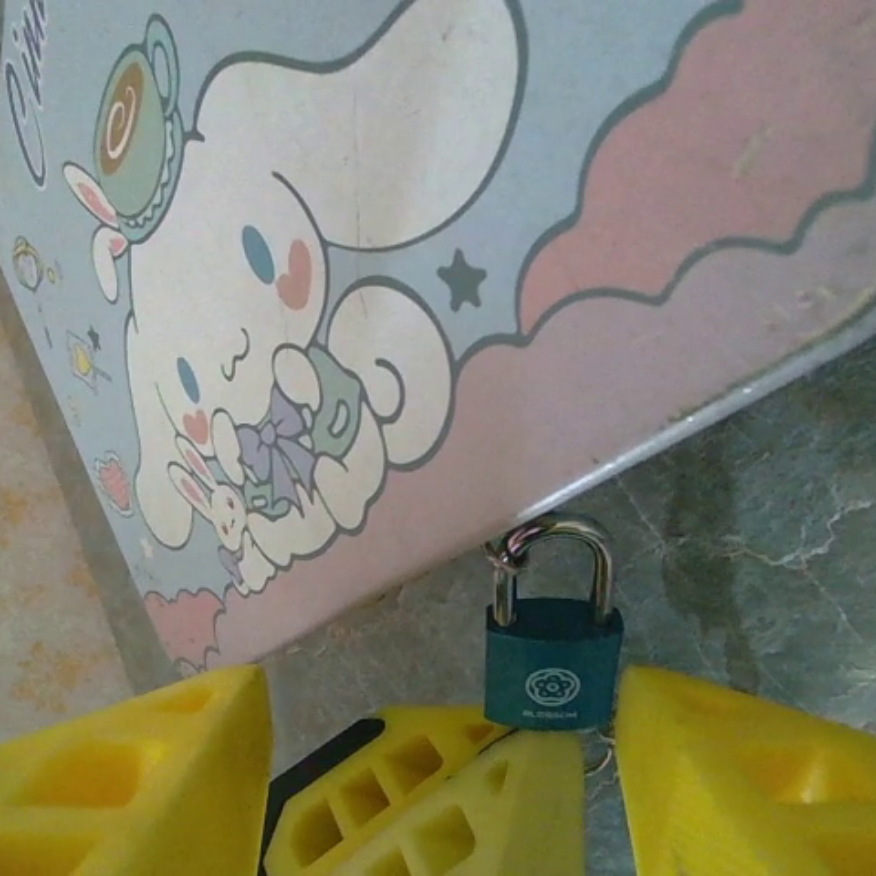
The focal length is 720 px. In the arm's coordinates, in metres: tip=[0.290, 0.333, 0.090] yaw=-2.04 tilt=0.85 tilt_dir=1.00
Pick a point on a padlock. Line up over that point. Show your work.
Padlock: at (552, 648)
Where the gripper would land: (720, 524)
Gap right in the picture ≈ -0.008 m
Gap up in the picture ≈ -0.014 m
Picture right, in the arm's axes = (cos(yaw), sin(yaw)) = (cos(-2.04), sin(-2.04)) = (-0.452, -0.892)
Picture up, in the arm's axes = (-sin(yaw), cos(yaw)) = (0.892, -0.452)
Move = gap right × picture right + gap up × picture up = -0.008 × (-0.452, -0.892) + (-0.014) × (0.892, -0.452) = (-0.009, 0.013) m
Goal = tip + move = (0.290, 0.333) + (-0.009, 0.013) = (0.281, 0.346) m
Length of the move = √((-0.009)² + 0.013²) = 0.016 m
Lined up already (within 0.02 m)? 0.016 < 0.02, so yes
